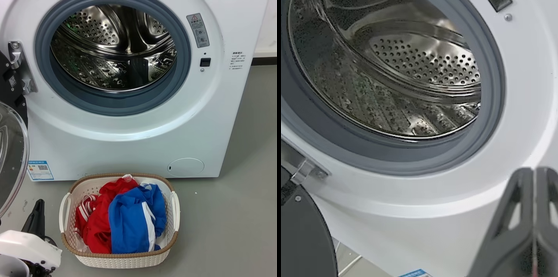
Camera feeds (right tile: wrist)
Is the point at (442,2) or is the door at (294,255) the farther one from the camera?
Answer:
the door at (294,255)
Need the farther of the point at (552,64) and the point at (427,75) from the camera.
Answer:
the point at (427,75)
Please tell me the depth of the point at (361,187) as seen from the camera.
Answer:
69.3 cm
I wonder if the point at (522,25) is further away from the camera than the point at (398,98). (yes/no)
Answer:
no
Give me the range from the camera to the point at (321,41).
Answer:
85.8 cm
